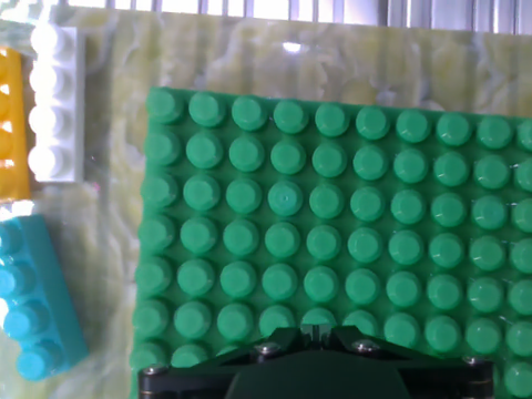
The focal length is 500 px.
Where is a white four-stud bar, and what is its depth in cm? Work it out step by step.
Pixel: (54, 160)
Edges: (55, 181), (57, 27)
Size in pixels = √((57 - 55)² + (181 - 27)²) = 154 px
Actual size ≈ 12.3 cm
Distance = focal length · actual size / size in pixels = 500 · 12.3 / 154 = 39.9 cm
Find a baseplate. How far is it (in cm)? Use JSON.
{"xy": [419, 225], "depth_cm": 39.2}
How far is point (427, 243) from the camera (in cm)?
39.2
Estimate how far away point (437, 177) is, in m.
0.388
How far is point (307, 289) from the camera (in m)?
0.381
